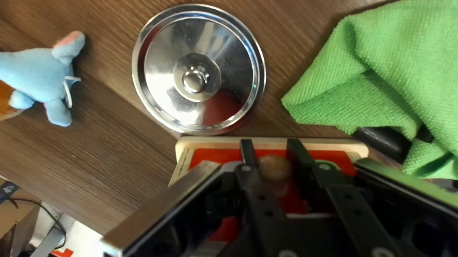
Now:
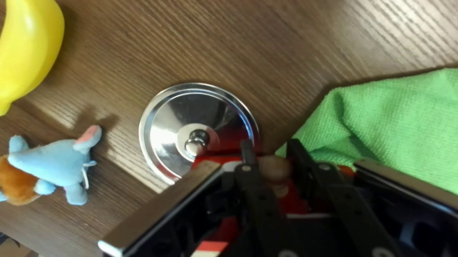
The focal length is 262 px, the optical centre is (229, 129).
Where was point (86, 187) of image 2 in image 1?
[69, 105]
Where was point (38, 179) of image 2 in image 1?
[13, 90]
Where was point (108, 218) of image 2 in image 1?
[97, 149]
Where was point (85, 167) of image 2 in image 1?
[67, 81]
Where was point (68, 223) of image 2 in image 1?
[53, 154]
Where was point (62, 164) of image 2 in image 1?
[40, 73]
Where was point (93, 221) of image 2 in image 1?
[80, 153]
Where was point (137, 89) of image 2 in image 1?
out of view
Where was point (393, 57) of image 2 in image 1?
out of view
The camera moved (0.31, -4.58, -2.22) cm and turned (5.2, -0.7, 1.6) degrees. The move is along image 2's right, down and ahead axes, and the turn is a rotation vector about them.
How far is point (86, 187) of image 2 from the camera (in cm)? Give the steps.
In image 1: (69, 105)
Lens distortion: small
Corrected for the turn = (69, 105) rotated by (-5.2, 0.7, -1.6) degrees = (74, 133)
Shift in y = 133 - 187 = -54 px
Pixels from centre = 133 - 129 = 4 px
Depth = (focal length * move down - pixels from centre * move ahead) / shift = (262 * (-4.58) - 4 * (-2.22)) / (-54) = (-1199.96 - (-8.88)) / (-54) = -1191.08 / (-54) = 22.1 cm
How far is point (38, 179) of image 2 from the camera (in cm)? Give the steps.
In image 1: (13, 90)
Lens distortion: small
Corrected for the turn = (13, 90) rotated by (-5.2, 0.7, -1.6) degrees = (19, 120)
Shift in y = 120 - 179 = -59 px
Pixels from centre = 120 - 129 = -9 px
Depth = (focal length * move down - pixels from centre * move ahead) / shift = (262 * (-4.58) - (-9) * (-2.22)) / (-59) = (-1199.96 - 19.98) / (-59) = -1219.94 / (-59) = 20.7 cm
